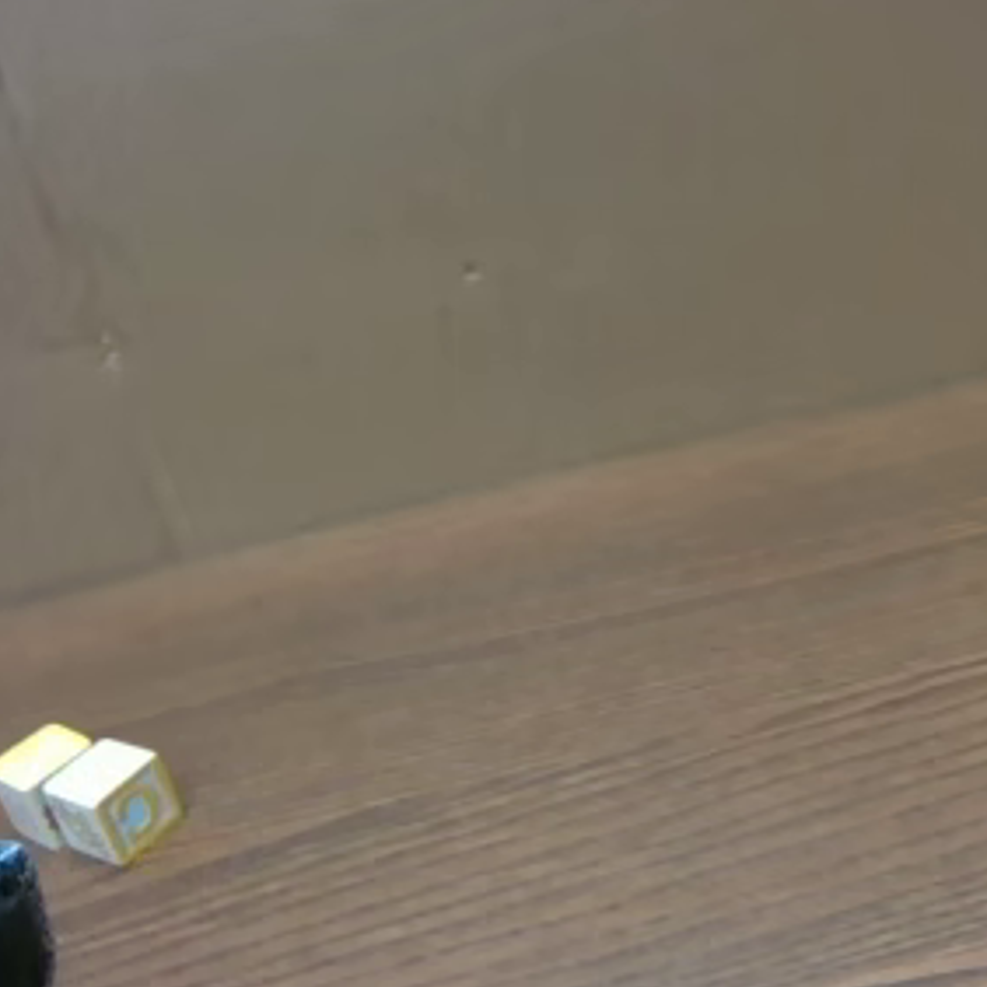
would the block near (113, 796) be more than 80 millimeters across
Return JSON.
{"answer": false}
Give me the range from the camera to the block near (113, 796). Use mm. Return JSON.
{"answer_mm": 396}
